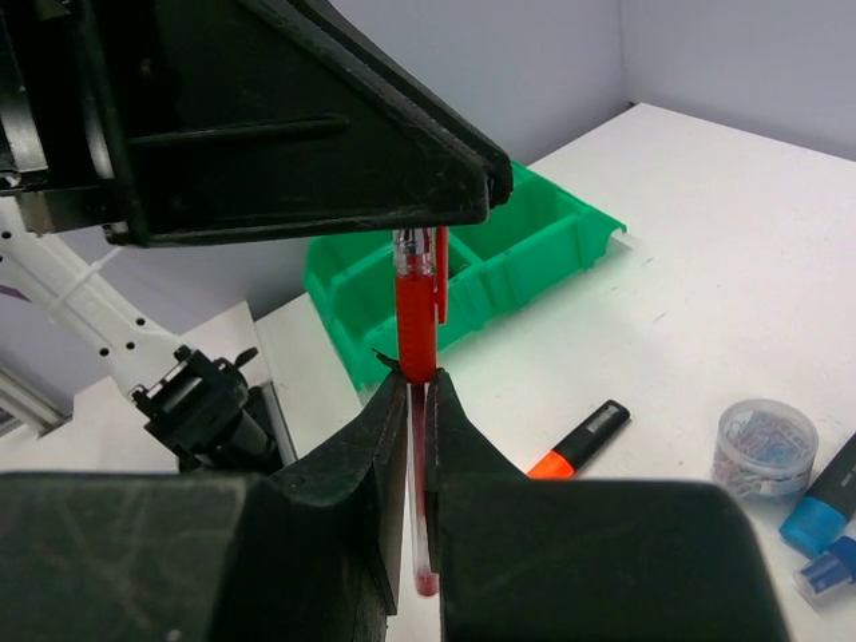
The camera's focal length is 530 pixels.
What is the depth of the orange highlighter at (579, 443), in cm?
41.4
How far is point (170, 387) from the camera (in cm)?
43.9
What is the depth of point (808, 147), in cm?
64.4
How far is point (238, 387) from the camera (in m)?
0.478
